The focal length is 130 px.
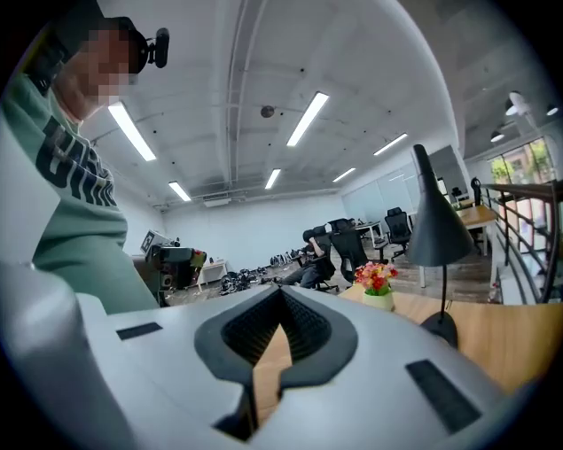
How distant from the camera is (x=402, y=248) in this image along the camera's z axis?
2651 millimetres

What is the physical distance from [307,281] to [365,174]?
17.240 ft

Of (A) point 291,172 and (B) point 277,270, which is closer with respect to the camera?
(B) point 277,270

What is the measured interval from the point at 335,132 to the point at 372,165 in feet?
7.586

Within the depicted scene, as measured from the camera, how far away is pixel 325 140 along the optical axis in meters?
3.687

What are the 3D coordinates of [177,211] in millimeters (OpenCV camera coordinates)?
(-3921, -499, 4328)

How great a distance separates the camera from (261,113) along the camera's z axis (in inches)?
60.01

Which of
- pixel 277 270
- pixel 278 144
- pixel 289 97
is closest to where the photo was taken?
pixel 289 97

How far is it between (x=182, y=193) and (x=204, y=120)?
1.988 meters

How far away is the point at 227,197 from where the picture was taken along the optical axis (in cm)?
444.3

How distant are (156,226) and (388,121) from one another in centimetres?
818.2

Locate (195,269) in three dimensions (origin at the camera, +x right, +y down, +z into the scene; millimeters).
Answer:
(-212, 112, 291)

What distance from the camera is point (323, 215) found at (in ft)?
19.684

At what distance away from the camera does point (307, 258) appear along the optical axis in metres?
2.041

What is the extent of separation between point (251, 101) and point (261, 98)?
0.603 ft

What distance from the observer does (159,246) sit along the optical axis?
260mm

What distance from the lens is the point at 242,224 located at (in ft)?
16.388

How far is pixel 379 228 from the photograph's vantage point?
4.085m

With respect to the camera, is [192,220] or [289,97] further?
[192,220]

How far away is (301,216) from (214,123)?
15.012 feet

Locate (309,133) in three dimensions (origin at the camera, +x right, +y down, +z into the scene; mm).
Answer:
(786, -2535, 3227)

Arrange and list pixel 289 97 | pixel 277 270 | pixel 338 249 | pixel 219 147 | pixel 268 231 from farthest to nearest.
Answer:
pixel 268 231, pixel 277 270, pixel 219 147, pixel 289 97, pixel 338 249
